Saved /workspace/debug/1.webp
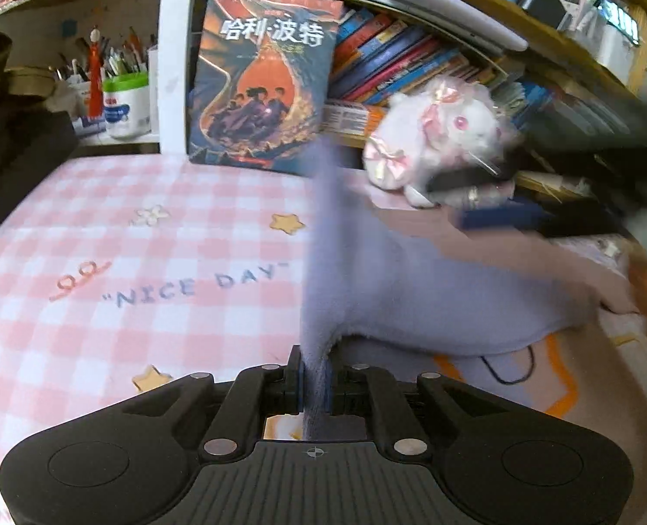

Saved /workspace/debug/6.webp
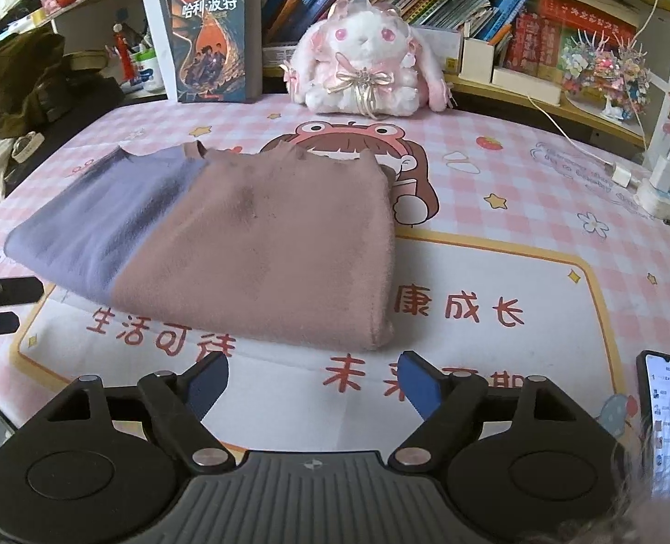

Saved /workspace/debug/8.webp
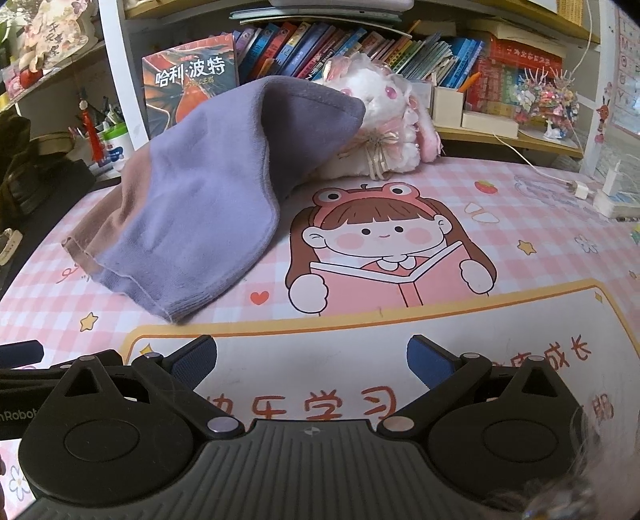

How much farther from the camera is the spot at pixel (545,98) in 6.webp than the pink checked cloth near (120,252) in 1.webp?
0.189 m

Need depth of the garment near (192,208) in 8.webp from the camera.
0.313 m

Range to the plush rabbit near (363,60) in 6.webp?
0.388 m

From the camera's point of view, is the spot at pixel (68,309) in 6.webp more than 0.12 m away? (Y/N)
Y

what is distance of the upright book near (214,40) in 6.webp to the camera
0.444 m

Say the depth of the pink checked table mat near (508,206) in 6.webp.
0.311 m

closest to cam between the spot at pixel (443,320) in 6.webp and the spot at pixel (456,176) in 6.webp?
The spot at pixel (443,320) in 6.webp

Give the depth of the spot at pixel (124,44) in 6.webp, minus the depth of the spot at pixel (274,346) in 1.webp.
0.298 m

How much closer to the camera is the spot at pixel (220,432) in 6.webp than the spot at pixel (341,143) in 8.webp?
0.129 m

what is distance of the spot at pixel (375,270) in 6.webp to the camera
0.231 m

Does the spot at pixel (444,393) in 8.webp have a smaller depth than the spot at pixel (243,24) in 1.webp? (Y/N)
Y

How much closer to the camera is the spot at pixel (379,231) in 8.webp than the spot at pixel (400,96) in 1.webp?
0.063 m

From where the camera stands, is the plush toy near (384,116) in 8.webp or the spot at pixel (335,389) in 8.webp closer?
The spot at pixel (335,389) in 8.webp

